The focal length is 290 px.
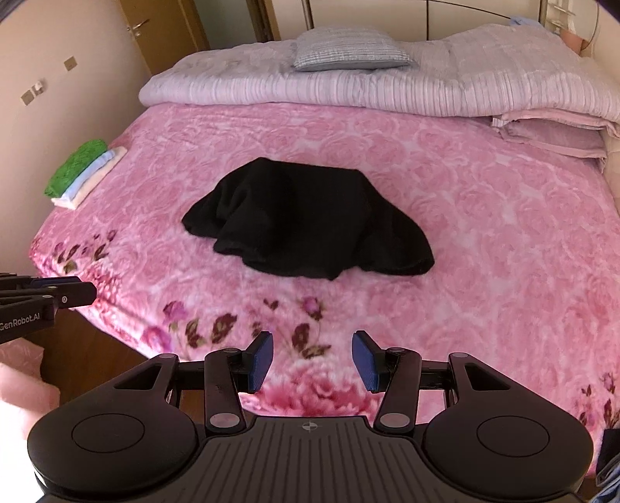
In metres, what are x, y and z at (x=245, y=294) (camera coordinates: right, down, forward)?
(-0.119, 0.049, 0.527)

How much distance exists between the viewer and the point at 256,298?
1.698ft

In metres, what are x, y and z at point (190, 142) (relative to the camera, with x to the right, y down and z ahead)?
(-0.420, -0.442, 0.884)

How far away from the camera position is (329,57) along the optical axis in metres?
0.767

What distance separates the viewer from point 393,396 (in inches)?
2.63

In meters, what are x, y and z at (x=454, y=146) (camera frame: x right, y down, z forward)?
(0.397, -0.334, 0.672)

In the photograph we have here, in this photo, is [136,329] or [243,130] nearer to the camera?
[136,329]

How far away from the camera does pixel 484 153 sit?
2.120 ft

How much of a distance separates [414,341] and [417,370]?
0.385 meters

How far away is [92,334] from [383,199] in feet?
4.720

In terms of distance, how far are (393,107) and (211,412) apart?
0.917m

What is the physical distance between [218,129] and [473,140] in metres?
0.827

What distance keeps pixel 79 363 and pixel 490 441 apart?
63.58 inches

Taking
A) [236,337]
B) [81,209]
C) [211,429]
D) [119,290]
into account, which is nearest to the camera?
[211,429]

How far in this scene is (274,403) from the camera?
0.420 meters

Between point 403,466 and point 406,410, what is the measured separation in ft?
0.061

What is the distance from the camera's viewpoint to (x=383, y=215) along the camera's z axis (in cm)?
49.6

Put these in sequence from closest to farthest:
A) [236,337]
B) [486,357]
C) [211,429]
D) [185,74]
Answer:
[211,429], [486,357], [236,337], [185,74]

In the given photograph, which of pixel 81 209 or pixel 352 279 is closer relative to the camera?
pixel 352 279

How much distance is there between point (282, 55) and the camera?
97.0 centimetres

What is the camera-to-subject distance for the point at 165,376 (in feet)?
0.239

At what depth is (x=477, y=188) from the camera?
1.931ft

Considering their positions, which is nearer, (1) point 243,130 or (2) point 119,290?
(2) point 119,290
